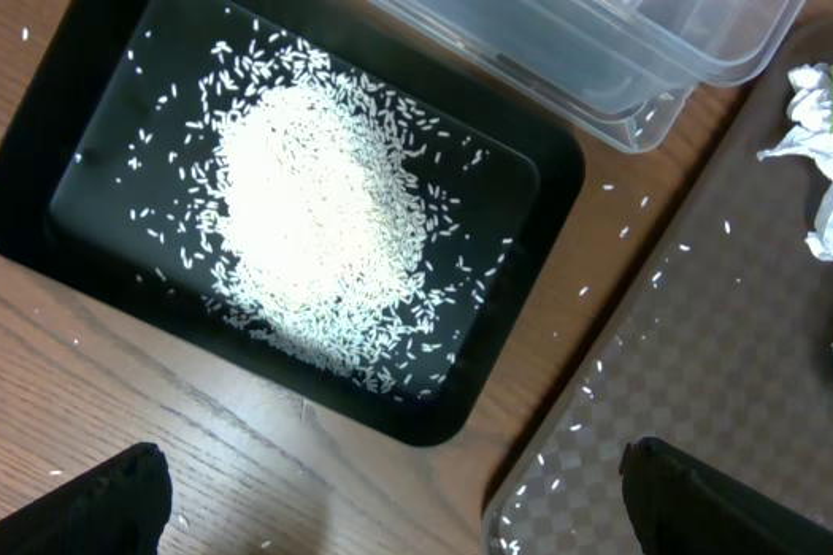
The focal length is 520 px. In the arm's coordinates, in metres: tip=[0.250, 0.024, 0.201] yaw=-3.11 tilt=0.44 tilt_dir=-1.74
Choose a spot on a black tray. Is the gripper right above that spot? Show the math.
Black tray: at (56, 224)
Spot straight below the gripper: (356, 336)
Gap right in the picture ≈ -0.170 m
Gap up in the picture ≈ 0.063 m
Picture right, in the arm's axes = (cos(yaw), sin(yaw)) = (cos(-3.11), sin(-3.11)) = (-1.000, -0.032)
Picture up, in the arm's axes = (-sin(yaw), cos(yaw)) = (0.032, -1.000)
Move = gap right * picture right + gap up * picture up = -0.170 * (-1.000, -0.032) + 0.063 * (0.032, -1.000) = (0.172, -0.058) m
Goal = tip + move = (0.250, 0.024) + (0.172, -0.058) = (0.422, -0.034) m
Distance to move = sqrt(0.172^2 + (-0.058)^2) = 0.182 m
Lined up (within 0.02 m)? 0.182 >= 0.02, so no
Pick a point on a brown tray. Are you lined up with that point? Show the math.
Brown tray: at (708, 373)
Spot straight below the gripper: (356, 336)
Gap right in the picture ≈ 0.219 m
Gap up in the picture ≈ -0.023 m
Picture right, in the arm's axes = (cos(yaw), sin(yaw)) = (cos(-3.11), sin(-3.11)) = (-1.000, -0.032)
Picture up, in the arm's axes = (-sin(yaw), cos(yaw)) = (0.032, -1.000)
Move = gap right * picture right + gap up * picture up = 0.219 * (-1.000, -0.032) + (-0.023) * (0.032, -1.000) = (-0.220, 0.016) m
Goal = tip + move = (0.250, 0.024) + (-0.220, 0.016) = (0.030, 0.040) m
Distance to move = sqrt((-0.220)^2 + 0.016^2) = 0.221 m
Lined up (within 0.02 m)? 0.221 >= 0.02, so no
